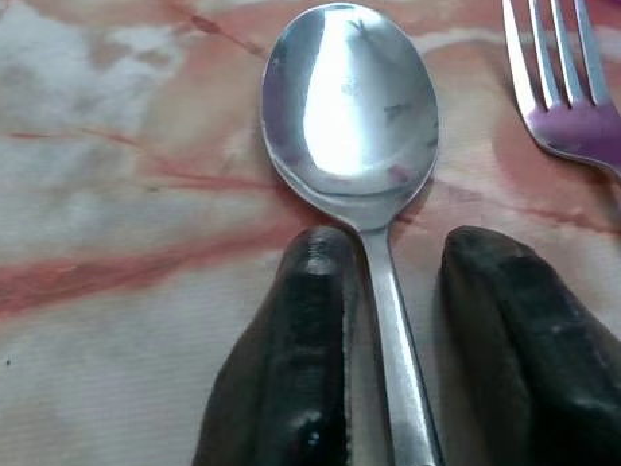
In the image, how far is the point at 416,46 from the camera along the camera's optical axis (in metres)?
0.152

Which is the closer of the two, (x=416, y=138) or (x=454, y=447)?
(x=454, y=447)

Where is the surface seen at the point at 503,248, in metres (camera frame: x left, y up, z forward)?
(-0.033, -0.003, 0.093)

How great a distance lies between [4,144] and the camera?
0.143 m

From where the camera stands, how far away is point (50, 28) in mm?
172

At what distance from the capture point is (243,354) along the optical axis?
0.079 m

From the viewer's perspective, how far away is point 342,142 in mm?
127

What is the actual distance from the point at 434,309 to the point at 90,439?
0.065 m

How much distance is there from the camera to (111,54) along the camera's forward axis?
0.162 m

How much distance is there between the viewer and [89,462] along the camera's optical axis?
9.6 centimetres

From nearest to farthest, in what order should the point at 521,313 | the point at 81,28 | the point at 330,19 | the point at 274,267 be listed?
the point at 521,313 → the point at 274,267 → the point at 330,19 → the point at 81,28

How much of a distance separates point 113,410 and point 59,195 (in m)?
0.056

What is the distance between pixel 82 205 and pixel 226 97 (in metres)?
0.046

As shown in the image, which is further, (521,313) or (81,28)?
(81,28)

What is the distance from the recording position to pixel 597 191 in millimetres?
121

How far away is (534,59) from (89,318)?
128mm

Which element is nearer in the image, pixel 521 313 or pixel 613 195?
pixel 521 313

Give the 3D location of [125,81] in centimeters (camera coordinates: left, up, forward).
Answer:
(5.2, 4.2, 15.4)

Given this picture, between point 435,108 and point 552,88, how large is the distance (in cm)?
3.2

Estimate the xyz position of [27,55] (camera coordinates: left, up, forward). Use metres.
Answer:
(0.084, 0.053, 0.165)

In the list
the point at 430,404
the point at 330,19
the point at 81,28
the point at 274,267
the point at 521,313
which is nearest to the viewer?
the point at 521,313

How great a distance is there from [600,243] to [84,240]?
112mm

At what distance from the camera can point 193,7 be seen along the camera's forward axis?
0.173 m
